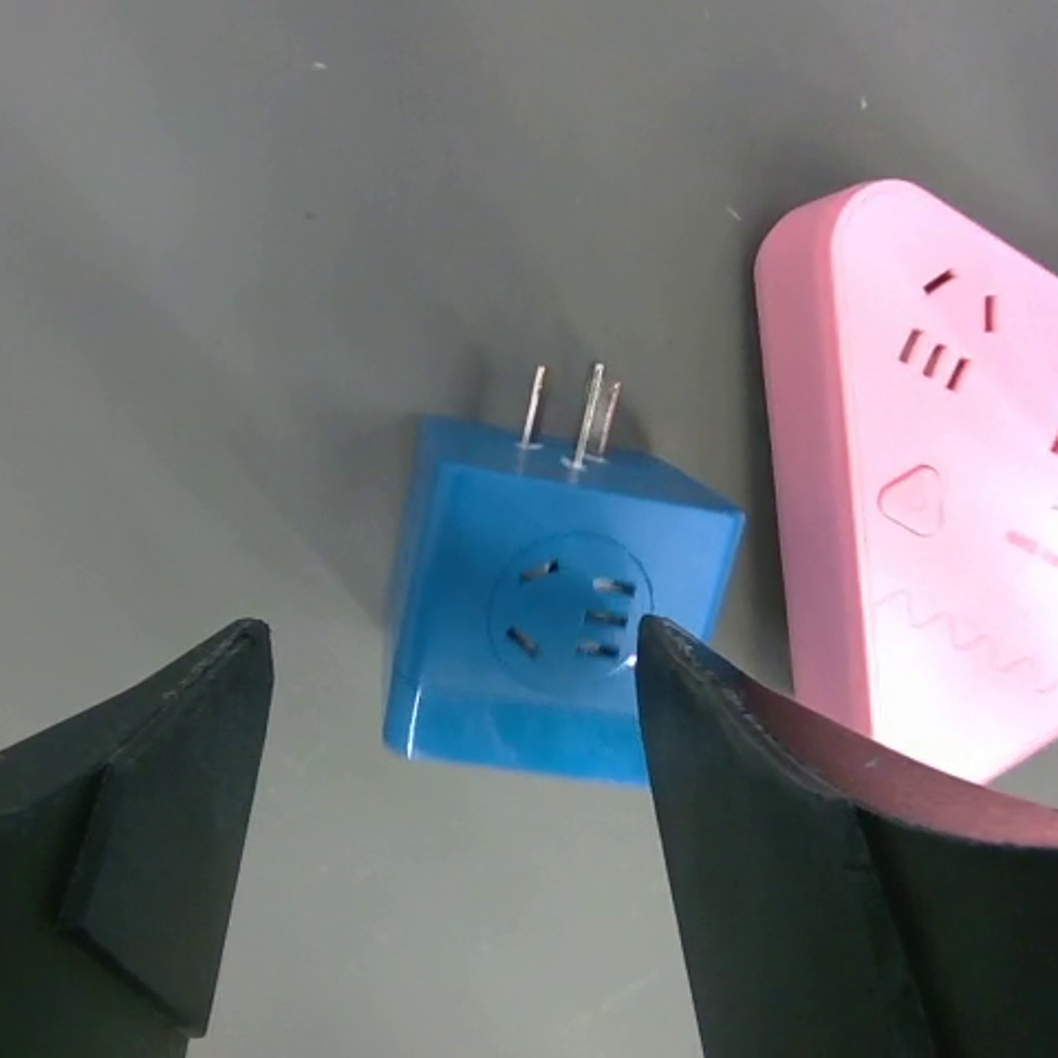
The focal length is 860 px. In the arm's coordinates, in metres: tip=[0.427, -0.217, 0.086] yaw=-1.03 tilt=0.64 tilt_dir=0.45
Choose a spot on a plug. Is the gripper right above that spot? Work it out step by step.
Plug: pixel (538, 541)
Going straight down, the gripper lands at: (448, 626)
Error right in the image ~ 0.016 m
Error up in the image ~ 0.016 m
Image right, in the arm's axes = (cos(yaw), sin(yaw)) = (cos(-1.03), sin(-1.03)) = (0.515, -0.857)
Image up, in the arm's axes = (-sin(yaw), cos(yaw)) = (0.857, 0.515)
Move = error right * image right + error up * image up = 0.016 * (0.515, -0.857) + 0.016 * (0.857, 0.515) = (0.022, -0.005) m
Goal = tip + move = (0.427, -0.217) + (0.022, -0.005) = (0.449, -0.222) m
Length of the move = sqrt(0.022**2 + (-0.005)**2) = 0.023 m
Lined up (within 0.02 m)? 0.023 >= 0.02, so no
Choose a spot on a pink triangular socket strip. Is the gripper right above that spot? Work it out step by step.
Pink triangular socket strip: pixel (955, 391)
Going straight down, the gripper lands at: (448, 626)
Error right in the image ~ 0.106 m
Error up in the image ~ 0.039 m
Image right, in the arm's axes = (cos(yaw), sin(yaw)) = (cos(-1.03), sin(-1.03)) = (0.515, -0.857)
Image up, in the arm's axes = (-sin(yaw), cos(yaw)) = (0.857, 0.515)
Move = error right * image right + error up * image up = 0.106 * (0.515, -0.857) + 0.039 * (0.857, 0.515) = (0.088, -0.071) m
Goal = tip + move = (0.427, -0.217) + (0.088, -0.071) = (0.515, -0.288) m
Length of the move = sqrt(0.088**2 + (-0.071)**2) = 0.113 m
Lined up (within 0.02 m)? 0.113 >= 0.02, so no
